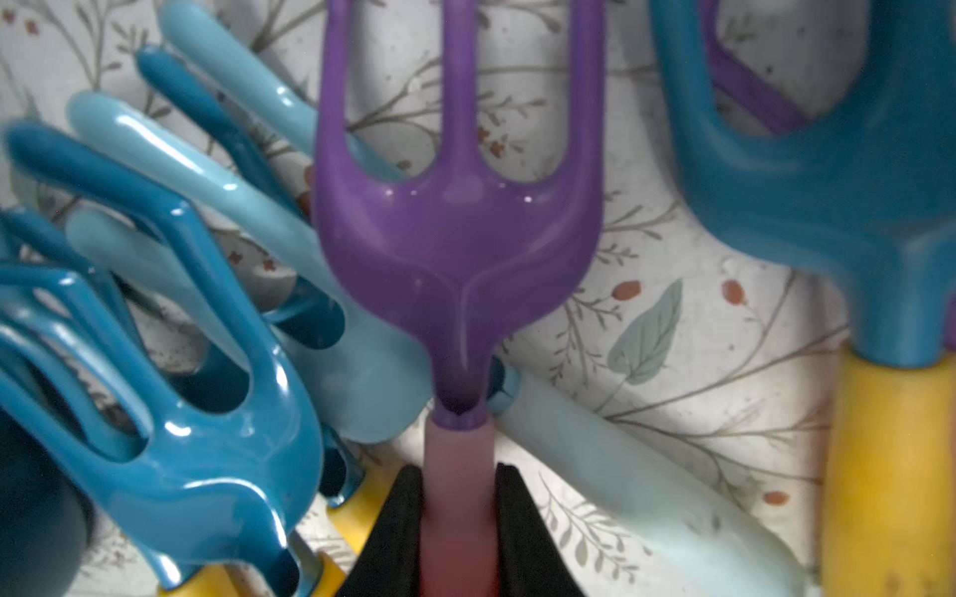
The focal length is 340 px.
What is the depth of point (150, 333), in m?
0.107
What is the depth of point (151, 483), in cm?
8.6
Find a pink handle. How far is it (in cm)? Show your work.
Location: (459, 525)
Opposite edges: (424, 506), (494, 507)
Size in the image = √((494 − 424)² + (507 − 506)²) = 70 px
Actual size ≈ 1.6 cm
Distance from the camera = focal length × actual size ÷ size in the image = 340 × 1.6 ÷ 70 = 7.8 cm
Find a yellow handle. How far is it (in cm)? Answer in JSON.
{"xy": [353, 519], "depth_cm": 9.9}
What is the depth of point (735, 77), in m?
0.085
